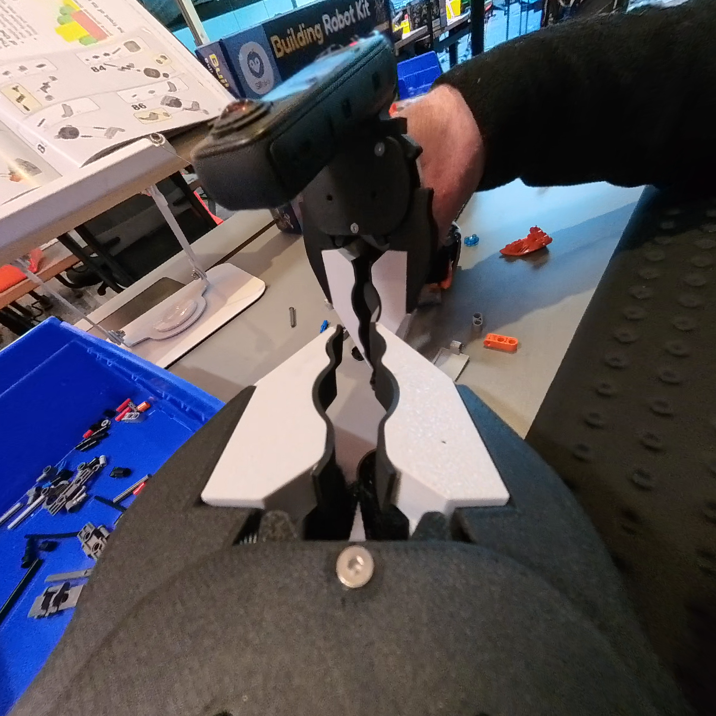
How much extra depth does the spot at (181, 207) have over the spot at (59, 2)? 40 inches
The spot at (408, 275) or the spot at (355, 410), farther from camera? the spot at (355, 410)
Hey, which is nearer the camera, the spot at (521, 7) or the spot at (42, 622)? the spot at (42, 622)
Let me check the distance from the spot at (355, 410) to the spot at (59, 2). 20 inches
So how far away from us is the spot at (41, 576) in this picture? 9 inches
